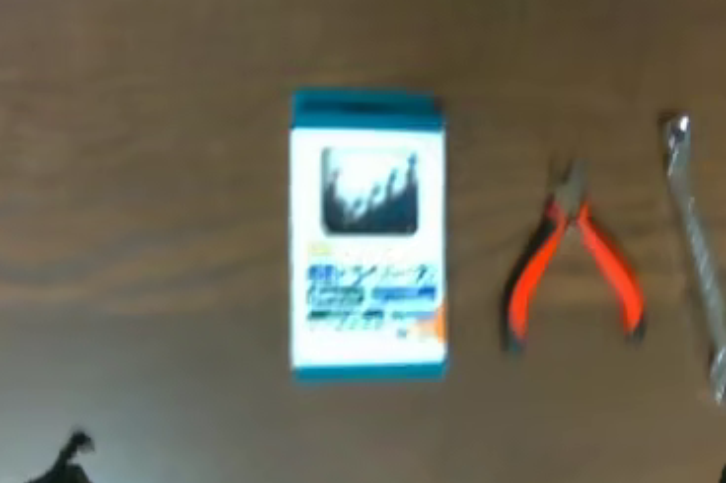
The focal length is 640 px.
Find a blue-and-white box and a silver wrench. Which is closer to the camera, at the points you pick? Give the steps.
Blue-and-white box: at (369, 133), depth ≈ 31.4 cm
Silver wrench: at (725, 357), depth ≈ 36.2 cm
Compare the depths: 31.4 < 36.2
Closer to the camera: blue-and-white box
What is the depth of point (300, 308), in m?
0.309
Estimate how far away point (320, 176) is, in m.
0.311
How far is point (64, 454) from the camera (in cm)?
31.0
